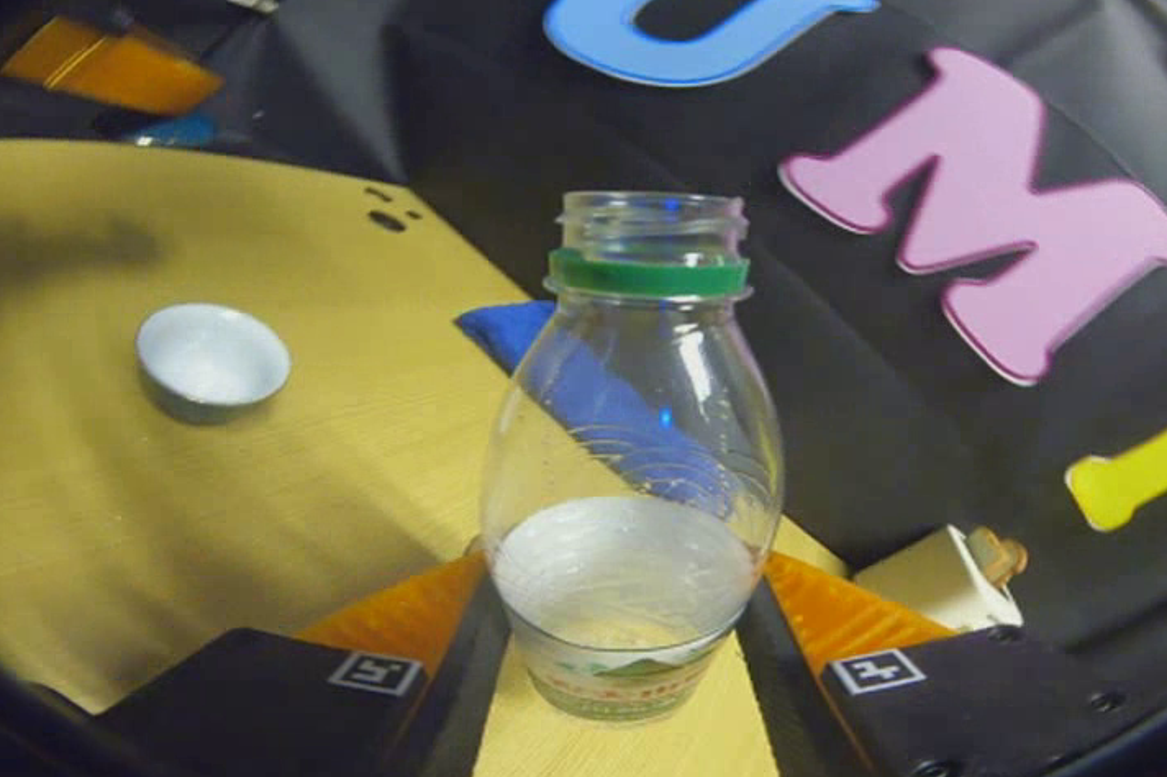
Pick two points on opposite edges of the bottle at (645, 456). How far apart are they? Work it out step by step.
Real span ≈ 6.1 cm
Edges: (487, 456), (782, 456)
Apparent span = 782 − 487 = 295 px
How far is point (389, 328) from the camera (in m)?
0.38
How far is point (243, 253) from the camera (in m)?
0.30
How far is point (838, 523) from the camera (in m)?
0.56
